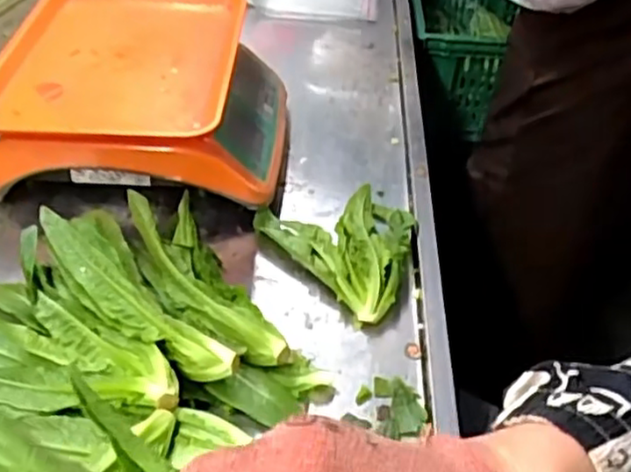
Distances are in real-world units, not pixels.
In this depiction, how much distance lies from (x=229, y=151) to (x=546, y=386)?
1.417 feet

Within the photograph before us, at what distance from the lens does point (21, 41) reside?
2.311 feet

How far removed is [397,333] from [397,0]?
1.959 ft

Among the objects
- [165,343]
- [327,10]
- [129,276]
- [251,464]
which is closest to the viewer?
[251,464]

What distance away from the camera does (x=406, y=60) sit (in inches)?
37.26

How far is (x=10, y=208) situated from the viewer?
710 mm

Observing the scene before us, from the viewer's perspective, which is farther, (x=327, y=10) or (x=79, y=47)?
(x=327, y=10)

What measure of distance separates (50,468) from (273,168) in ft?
1.59

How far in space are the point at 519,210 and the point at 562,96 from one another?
0.19 metres

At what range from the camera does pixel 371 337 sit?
2.007ft

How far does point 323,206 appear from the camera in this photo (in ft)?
2.41

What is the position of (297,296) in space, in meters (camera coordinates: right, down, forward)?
(-0.016, 0.056, 0.640)

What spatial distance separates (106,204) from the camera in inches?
28.94

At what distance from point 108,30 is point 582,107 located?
0.52m

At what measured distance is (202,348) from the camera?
1.729 ft

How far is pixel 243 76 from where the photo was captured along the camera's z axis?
2.492ft

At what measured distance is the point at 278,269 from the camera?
26.52 inches

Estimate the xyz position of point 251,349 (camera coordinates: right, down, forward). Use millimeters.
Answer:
(-52, 91, 562)

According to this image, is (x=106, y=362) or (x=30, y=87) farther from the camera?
(x=30, y=87)

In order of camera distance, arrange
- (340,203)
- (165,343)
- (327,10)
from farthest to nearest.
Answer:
(327,10), (340,203), (165,343)

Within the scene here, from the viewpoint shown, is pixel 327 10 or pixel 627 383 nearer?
pixel 627 383

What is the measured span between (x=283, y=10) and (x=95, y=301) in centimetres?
59.8

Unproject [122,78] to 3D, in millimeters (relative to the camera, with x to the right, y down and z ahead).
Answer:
(-190, -155, 679)
